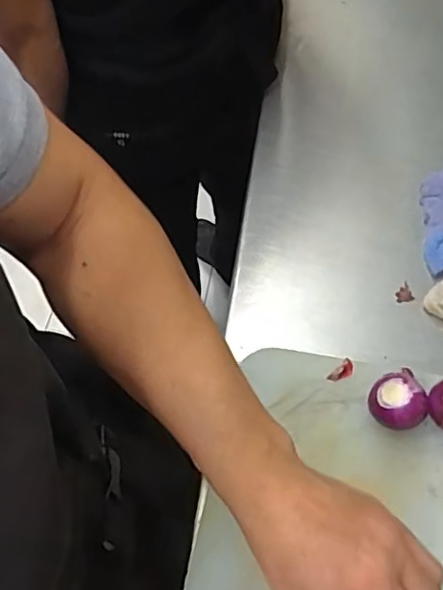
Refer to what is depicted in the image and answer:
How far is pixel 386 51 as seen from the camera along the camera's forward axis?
2.443 feet

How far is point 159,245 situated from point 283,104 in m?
0.436

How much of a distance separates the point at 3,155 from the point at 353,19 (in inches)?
27.23

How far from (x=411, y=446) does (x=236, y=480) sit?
0.221 meters

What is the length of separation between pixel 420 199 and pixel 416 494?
1.091ft

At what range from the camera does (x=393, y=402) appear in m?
0.466

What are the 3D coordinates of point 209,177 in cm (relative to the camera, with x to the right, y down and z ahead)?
(-1.7, -22.9, 105.9)

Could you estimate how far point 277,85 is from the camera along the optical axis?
0.727 m

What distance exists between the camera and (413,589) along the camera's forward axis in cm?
31.1

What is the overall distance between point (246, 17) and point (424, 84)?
25.6 centimetres

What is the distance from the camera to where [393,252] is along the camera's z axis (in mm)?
610

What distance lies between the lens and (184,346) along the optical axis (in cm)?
35.1

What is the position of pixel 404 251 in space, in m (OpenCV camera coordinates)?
(0.208, -0.052, 0.608)

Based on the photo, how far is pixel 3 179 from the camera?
0.296 m

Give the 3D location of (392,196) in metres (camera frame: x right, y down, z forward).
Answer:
(0.207, -0.120, 0.643)

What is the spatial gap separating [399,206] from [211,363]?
0.381m

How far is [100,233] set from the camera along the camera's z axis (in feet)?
1.155

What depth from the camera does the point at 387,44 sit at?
0.745 meters
